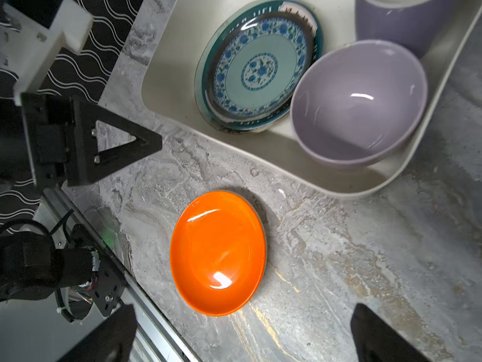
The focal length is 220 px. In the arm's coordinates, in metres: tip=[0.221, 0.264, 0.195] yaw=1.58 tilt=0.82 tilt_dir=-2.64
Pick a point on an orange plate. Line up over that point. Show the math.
Orange plate: pixel (218, 240)
Spot straight below the gripper: (313, 272)
Error right in the picture ≈ -0.131 m
Error up in the picture ≈ 0.036 m
Picture right, in the arm's axes = (cos(yaw), sin(yaw)) = (cos(1.58), sin(1.58)) = (-0.009, 1.000)
Picture up, in the arm's axes = (-sin(yaw), cos(yaw)) = (-1.000, -0.009)
Move = error right * picture right + error up * picture up = -0.131 * (-0.009, 1.000) + 0.036 * (-1.000, -0.009) = (-0.035, -0.131) m
Target = tip + move = (0.221, 0.264) + (-0.035, -0.131) = (0.186, 0.133) m
Length of the move = sqrt((-0.035)^2 + (-0.131)^2) = 0.136 m
Already lined up (within 0.02 m)? 0.136 >= 0.02, so no
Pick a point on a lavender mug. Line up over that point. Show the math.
Lavender mug: pixel (405, 22)
Spot straight below the gripper: (313, 272)
Error right in the picture ≈ 0.105 m
Error up in the picture ≈ 0.202 m
Picture right, in the arm's axes = (cos(yaw), sin(yaw)) = (cos(1.58), sin(1.58)) = (-0.009, 1.000)
Picture up, in the arm's axes = (-sin(yaw), cos(yaw)) = (-1.000, -0.009)
Move = error right * picture right + error up * picture up = 0.105 * (-0.009, 1.000) + 0.202 * (-1.000, -0.009) = (-0.203, 0.103) m
Target = tip + move = (0.221, 0.264) + (-0.203, 0.103) = (0.018, 0.367) m
Length of the move = sqrt((-0.203)^2 + 0.103^2) = 0.228 m
Already lined up (within 0.02 m)? 0.228 >= 0.02, so no
